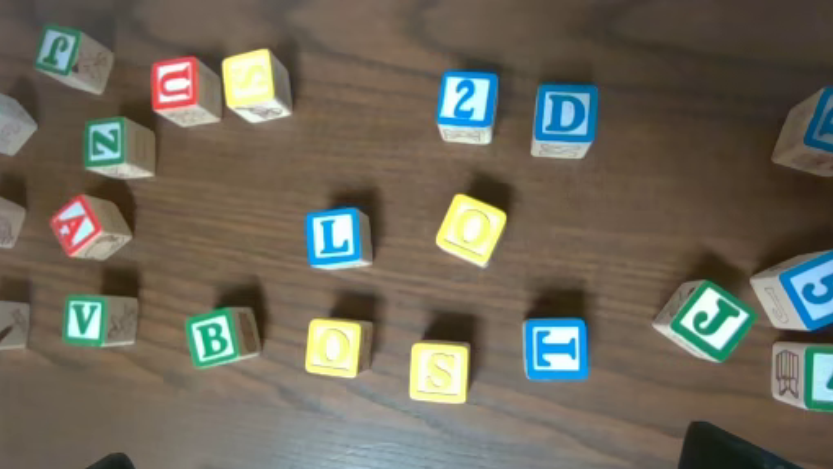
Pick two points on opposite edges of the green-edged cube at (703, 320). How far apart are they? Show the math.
Physical size ~ 3.4 cm
Endpoints: (684, 349), (724, 291)
Size in the image = sqrt((724 - 684)**2 + (349 - 291)**2) = 70 px
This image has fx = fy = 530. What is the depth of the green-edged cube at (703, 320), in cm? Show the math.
Distance = focal length * physical size / size in the image = 530 * 3.4 / 70 = 25.7 cm
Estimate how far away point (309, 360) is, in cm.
29.5
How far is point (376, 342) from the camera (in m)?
0.319
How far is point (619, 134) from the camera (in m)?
0.296
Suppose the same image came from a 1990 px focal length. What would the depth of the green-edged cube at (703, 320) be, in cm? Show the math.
Distance = focal length * physical size / size in the image = 1990 * 3.4 / 70 = 96.7 cm
